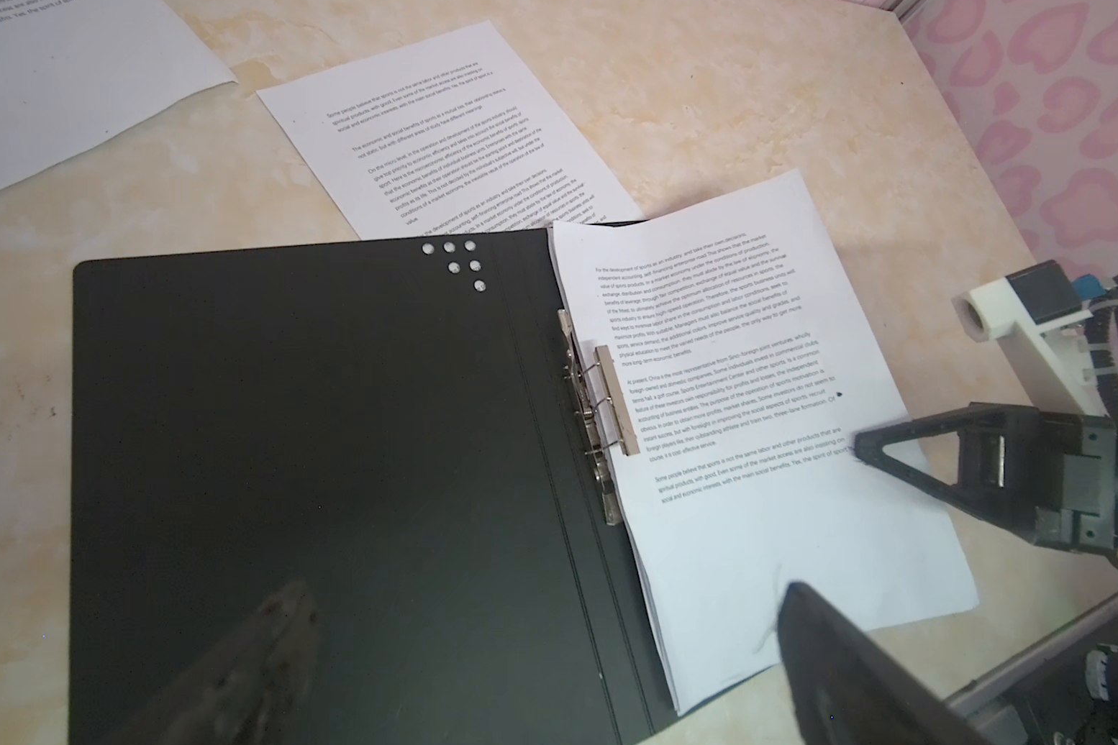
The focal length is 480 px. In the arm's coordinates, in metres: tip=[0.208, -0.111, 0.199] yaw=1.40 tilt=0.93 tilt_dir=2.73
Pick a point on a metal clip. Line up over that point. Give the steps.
Metal clip: pixel (617, 403)
Spot straight below the gripper: (426, 587)
Offset right in the image ~ 0.106 m
Offset up in the image ~ 0.097 m
Image right, in the arm's axes = (cos(yaw), sin(yaw)) = (cos(1.40), sin(1.40)) = (0.170, 0.985)
Image up, in the arm's axes = (-sin(yaw), cos(yaw)) = (-0.985, 0.170)
Move = offset right * image right + offset up * image up = 0.106 * (0.170, 0.985) + 0.097 * (-0.985, 0.170) = (-0.078, 0.121) m
Target = tip + move = (0.208, -0.111) + (-0.078, 0.121) = (0.130, 0.010) m
Distance to move = sqrt((-0.078)**2 + 0.121**2) = 0.144 m
Lined up before moving (within 0.02 m)? 0.144 >= 0.02, so no
